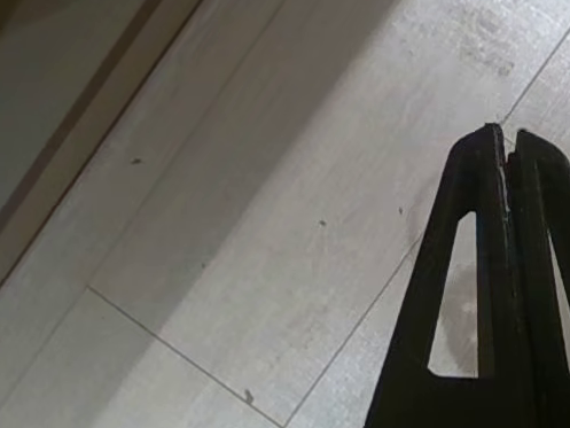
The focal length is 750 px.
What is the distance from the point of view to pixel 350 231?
57.6 cm

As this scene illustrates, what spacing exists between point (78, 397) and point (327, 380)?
196 mm

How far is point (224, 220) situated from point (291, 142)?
0.261 ft

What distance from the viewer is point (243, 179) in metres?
0.591

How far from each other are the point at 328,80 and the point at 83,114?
17.5 centimetres

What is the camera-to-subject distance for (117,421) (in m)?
0.625

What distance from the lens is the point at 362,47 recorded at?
56.4 centimetres

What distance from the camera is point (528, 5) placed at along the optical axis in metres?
0.534

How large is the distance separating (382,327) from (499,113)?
0.188m

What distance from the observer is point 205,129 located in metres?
0.594

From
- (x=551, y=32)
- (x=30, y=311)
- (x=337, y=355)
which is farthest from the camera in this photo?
(x=30, y=311)

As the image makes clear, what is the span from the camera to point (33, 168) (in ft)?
1.847

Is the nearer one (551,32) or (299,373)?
(551,32)

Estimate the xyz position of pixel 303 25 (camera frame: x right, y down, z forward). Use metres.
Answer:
(0.015, -0.144, 0.573)

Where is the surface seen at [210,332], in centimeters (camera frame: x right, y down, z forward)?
(-5.4, 9.0, 60.4)

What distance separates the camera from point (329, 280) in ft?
1.908

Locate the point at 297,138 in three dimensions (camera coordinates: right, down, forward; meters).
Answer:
(0.011, -0.058, 0.580)

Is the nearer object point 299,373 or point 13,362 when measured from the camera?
point 299,373

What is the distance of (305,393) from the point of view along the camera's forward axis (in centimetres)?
59.1

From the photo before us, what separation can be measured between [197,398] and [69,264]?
14.4cm

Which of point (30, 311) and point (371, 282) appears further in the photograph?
point (30, 311)

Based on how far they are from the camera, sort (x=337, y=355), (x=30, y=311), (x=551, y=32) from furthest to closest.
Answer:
1. (x=30, y=311)
2. (x=337, y=355)
3. (x=551, y=32)

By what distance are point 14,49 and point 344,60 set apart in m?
0.226
